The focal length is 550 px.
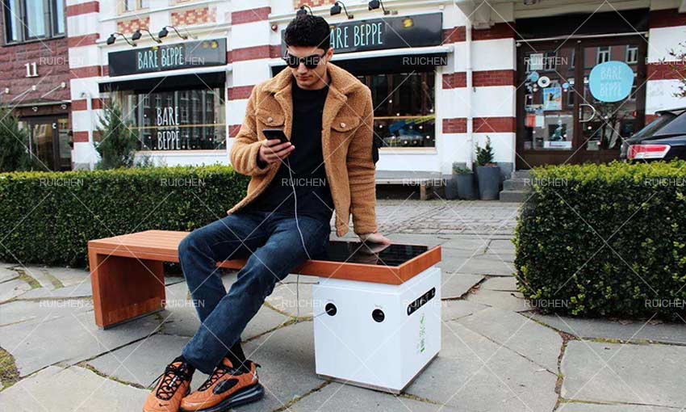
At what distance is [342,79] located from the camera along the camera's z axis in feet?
9.79

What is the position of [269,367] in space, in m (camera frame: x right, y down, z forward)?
(-0.40, 0.88, 2.96)

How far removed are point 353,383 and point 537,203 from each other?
1733mm

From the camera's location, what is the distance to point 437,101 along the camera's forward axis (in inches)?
459

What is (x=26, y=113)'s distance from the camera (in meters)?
16.5

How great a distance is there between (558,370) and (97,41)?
614 inches

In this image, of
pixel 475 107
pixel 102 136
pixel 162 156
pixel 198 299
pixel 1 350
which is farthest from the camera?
pixel 162 156

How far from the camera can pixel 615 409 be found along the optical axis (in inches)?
94.4

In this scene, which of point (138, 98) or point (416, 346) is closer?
point (416, 346)

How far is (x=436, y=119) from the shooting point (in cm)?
1175

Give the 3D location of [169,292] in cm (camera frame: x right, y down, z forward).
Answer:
(-143, 71, 452)

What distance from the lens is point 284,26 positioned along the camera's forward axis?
41.8 ft

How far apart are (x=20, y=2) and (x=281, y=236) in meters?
18.1

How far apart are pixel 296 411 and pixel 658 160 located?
19.8ft

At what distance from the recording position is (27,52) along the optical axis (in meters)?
16.3

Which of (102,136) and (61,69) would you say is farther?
(61,69)

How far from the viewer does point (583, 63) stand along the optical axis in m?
10.7

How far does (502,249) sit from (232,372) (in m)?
4.05

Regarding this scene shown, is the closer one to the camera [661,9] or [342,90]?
[342,90]

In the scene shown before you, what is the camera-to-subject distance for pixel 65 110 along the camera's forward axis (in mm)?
15883

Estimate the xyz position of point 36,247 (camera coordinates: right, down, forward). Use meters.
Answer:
(-3.18, 0.43, 5.68)

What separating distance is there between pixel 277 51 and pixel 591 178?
10693 mm

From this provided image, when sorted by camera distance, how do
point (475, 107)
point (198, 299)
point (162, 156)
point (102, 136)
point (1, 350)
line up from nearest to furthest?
point (198, 299) → point (1, 350) → point (102, 136) → point (475, 107) → point (162, 156)
